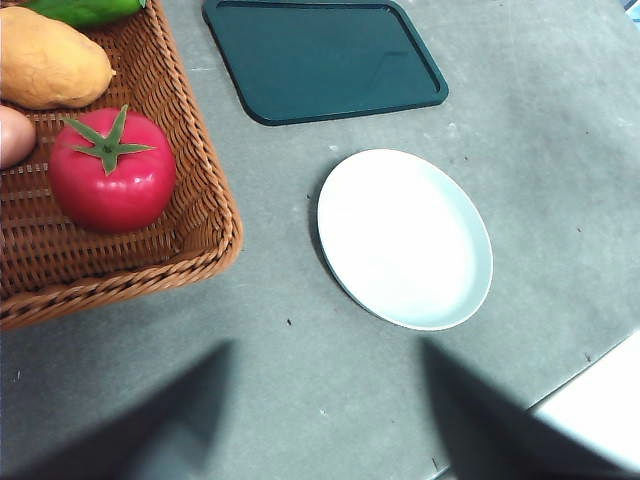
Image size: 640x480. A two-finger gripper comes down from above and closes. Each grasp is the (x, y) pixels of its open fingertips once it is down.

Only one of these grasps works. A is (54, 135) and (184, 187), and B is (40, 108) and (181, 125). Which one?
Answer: A

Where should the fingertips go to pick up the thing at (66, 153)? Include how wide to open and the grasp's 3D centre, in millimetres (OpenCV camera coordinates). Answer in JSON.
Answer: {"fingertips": [[35, 168], [185, 176]], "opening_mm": 90, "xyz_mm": [-141, -45, 303]}

